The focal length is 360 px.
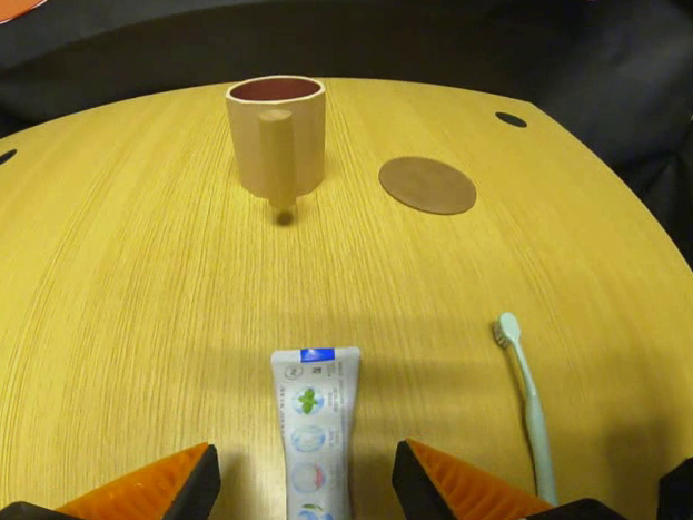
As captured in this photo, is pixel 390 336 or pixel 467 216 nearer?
pixel 390 336

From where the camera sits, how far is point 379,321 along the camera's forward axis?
0.194 meters

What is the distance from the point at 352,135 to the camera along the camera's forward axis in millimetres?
329

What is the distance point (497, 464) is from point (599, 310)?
0.158m

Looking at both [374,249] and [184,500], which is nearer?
[184,500]

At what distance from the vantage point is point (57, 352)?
15.3cm

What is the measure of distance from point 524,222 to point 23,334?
0.391 metres

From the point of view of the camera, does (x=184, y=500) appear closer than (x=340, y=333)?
Yes

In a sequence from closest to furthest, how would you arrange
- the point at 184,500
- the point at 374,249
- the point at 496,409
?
the point at 184,500, the point at 496,409, the point at 374,249

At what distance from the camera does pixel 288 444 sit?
13.1 centimetres

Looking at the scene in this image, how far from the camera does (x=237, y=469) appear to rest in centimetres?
13.2

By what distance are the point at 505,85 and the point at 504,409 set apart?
555 millimetres

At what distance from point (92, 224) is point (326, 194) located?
0.187 metres

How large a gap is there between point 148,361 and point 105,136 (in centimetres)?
33.2

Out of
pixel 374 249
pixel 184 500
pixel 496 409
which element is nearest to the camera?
pixel 184 500

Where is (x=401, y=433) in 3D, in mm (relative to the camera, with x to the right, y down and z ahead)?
(29, 95, 152)

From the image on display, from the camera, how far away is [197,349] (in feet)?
0.560

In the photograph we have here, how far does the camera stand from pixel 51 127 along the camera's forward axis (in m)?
0.352

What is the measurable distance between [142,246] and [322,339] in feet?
0.473

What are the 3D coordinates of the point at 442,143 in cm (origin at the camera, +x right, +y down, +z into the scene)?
(10.0, -13.9, 33.9)

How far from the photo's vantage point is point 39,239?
21.0 centimetres

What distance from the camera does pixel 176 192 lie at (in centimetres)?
25.4

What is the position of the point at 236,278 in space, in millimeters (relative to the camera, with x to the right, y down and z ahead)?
(-66, 12, 204)
